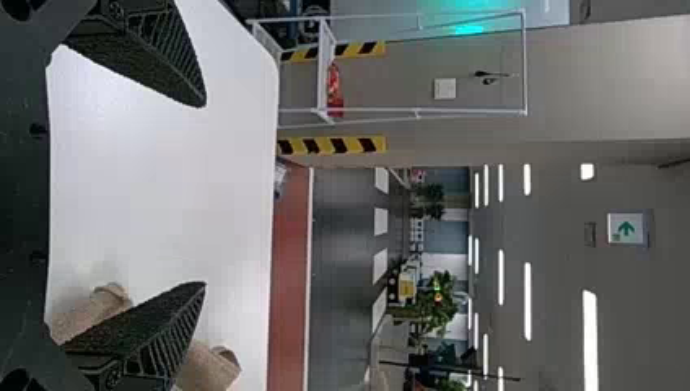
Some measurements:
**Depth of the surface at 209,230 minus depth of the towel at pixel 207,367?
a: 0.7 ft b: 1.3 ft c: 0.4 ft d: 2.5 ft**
c

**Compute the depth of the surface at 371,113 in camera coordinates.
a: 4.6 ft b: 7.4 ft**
b

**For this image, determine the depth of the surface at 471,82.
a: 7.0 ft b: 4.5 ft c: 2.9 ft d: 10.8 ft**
a

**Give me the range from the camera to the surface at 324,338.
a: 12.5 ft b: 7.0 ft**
a

